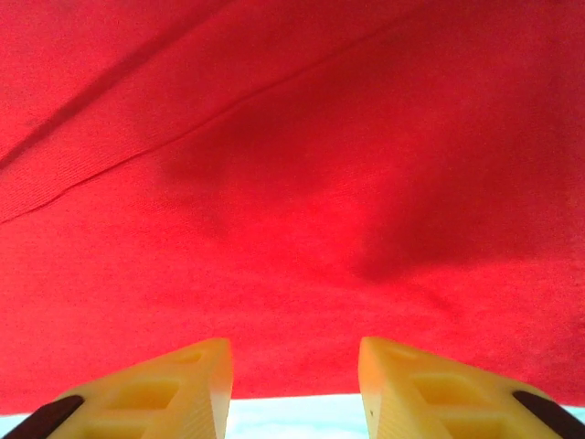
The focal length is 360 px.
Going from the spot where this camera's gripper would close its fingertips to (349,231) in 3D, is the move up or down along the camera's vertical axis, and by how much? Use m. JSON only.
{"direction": "up", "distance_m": 0.032}

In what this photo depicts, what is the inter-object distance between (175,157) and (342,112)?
0.151 ft

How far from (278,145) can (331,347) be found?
0.081 metres

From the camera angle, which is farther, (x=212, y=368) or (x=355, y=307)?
(x=355, y=307)

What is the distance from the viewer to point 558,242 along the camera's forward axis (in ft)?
0.280

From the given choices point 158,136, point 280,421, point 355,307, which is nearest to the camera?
point 158,136

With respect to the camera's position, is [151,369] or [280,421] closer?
[151,369]

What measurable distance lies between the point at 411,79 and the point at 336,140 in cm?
2.0

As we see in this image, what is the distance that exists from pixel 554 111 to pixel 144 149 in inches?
3.71

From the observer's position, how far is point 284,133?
85mm

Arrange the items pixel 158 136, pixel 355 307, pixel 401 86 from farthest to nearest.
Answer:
pixel 355 307
pixel 158 136
pixel 401 86

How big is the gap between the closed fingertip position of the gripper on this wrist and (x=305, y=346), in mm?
45

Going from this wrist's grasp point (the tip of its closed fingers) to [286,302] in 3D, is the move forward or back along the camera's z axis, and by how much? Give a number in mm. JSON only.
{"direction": "forward", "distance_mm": 30}

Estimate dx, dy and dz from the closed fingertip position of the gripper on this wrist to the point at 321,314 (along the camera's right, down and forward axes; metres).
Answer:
(0.010, -0.003, 0.030)

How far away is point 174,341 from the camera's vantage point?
0.156 m

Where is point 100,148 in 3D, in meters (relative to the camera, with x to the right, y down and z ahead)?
(-0.052, -0.020, 0.099)

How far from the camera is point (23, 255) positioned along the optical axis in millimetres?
140

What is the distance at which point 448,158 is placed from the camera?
79 millimetres

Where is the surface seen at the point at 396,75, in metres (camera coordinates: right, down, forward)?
(0.022, -0.029, 0.072)

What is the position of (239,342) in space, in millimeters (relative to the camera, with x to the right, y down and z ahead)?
(-20, 49, 145)

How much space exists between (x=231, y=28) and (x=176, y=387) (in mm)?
72

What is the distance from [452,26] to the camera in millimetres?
64

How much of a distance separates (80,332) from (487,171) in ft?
0.595

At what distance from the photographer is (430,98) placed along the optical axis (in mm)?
73

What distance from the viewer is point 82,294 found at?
0.149 meters

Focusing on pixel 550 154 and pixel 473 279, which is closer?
pixel 550 154

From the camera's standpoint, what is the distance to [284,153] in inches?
3.45
